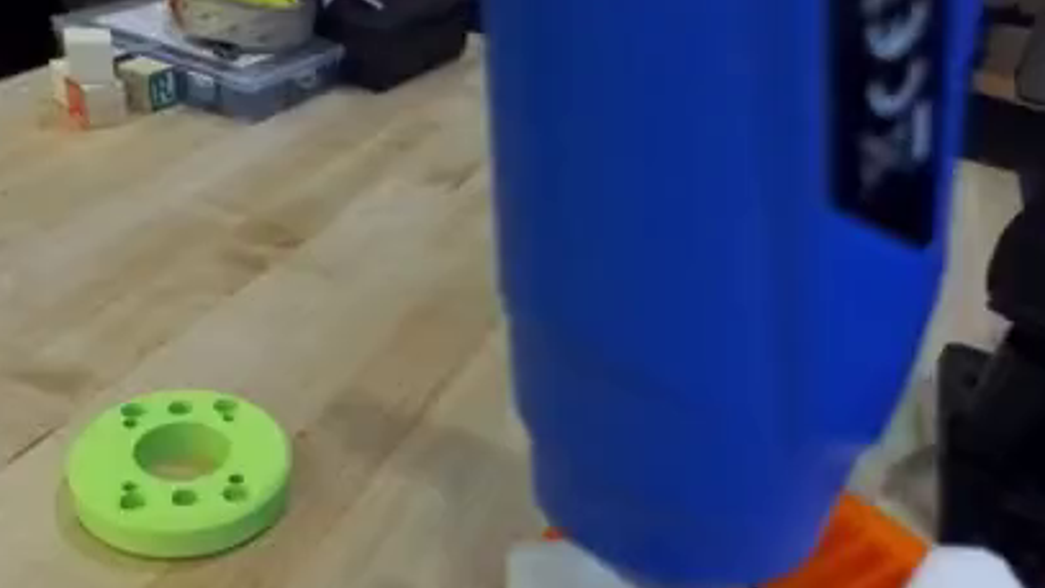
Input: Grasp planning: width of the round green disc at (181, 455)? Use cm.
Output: 8.4 cm
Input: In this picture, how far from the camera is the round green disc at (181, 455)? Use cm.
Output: 39.8 cm
